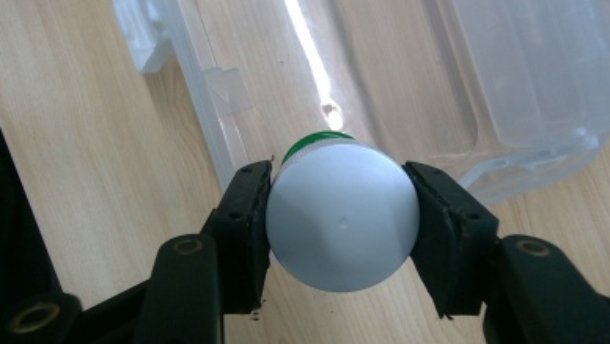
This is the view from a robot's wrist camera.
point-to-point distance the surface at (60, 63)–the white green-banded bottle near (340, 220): 26.4 cm
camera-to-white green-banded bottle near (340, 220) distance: 8.4 cm
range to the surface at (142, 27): 18.7 cm
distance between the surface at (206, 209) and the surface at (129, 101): 9.8 cm
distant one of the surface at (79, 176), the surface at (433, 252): the surface at (79, 176)
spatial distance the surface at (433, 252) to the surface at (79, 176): 25.7 cm
